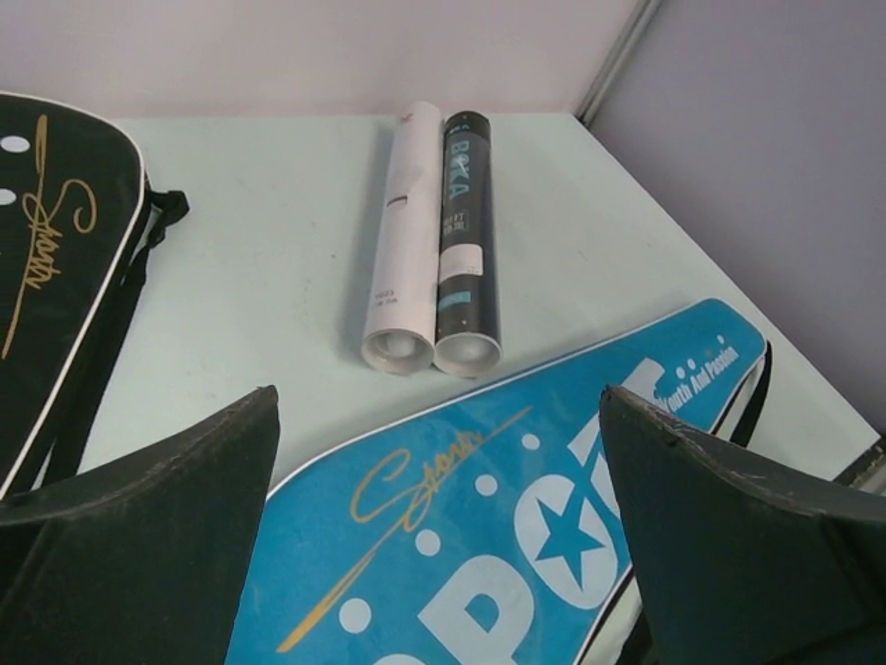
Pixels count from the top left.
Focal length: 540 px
Q: The blue cover at 453,536: still ahead of the fingertips after they advance 12 cm in the direction they face?
A) Yes
B) No
A: B
Q: Would moving the gripper 50 cm in its pointing direction leave it still before the white tube at 402,317?
A) No
B) Yes
A: A
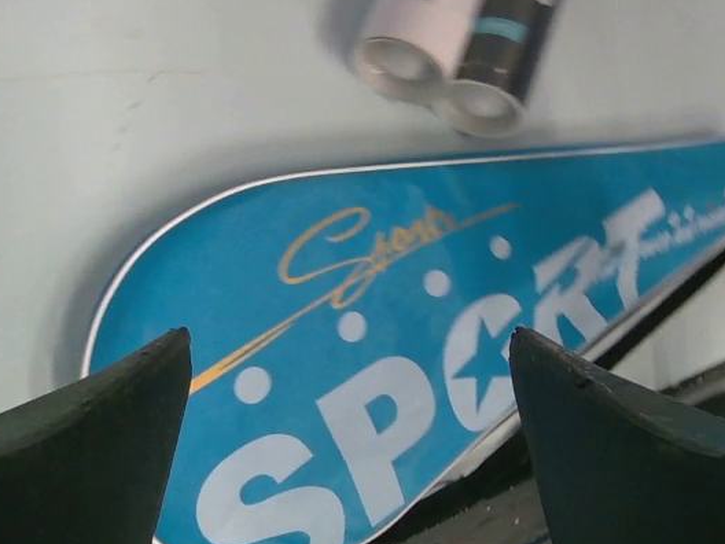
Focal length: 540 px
Q: The blue cover at 352,301: still ahead of the fingertips after they advance 7 cm in the direction they face?
A) No
B) Yes
A: B
